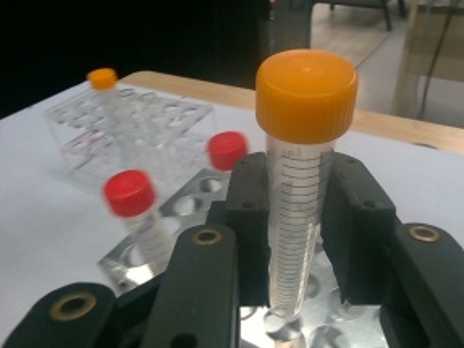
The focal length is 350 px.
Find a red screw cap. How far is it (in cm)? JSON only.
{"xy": [128, 188], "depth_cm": 15.0}
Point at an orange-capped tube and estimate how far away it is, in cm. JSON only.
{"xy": [306, 78], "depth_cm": 6.8}
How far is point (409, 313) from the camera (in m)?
0.073
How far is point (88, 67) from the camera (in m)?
1.118
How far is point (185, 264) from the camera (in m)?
0.064
